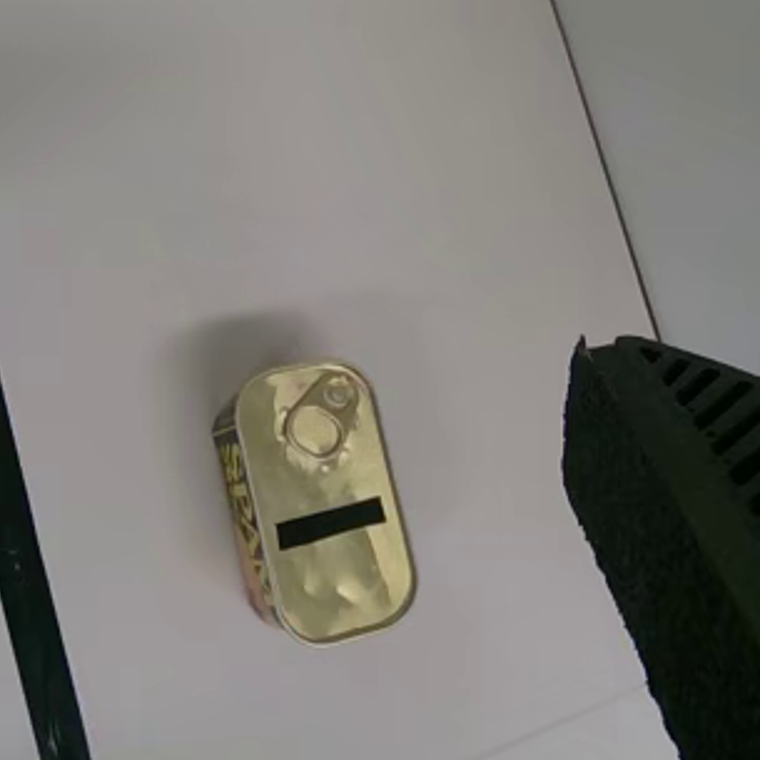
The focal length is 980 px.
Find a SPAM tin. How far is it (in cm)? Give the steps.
Location: (342, 581)
Opposite edges: (279, 366), (346, 639)
Size in the image = √((346 − 279)² + (639 − 366)²) = 281 px
Real size ≈ 10.1 cm
Distance from the camera = focal length × real size / size in the image = 980 × 10.1 / 281 = 35.2 cm
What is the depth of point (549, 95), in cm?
48.8
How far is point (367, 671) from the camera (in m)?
0.400
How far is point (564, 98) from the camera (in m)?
0.490
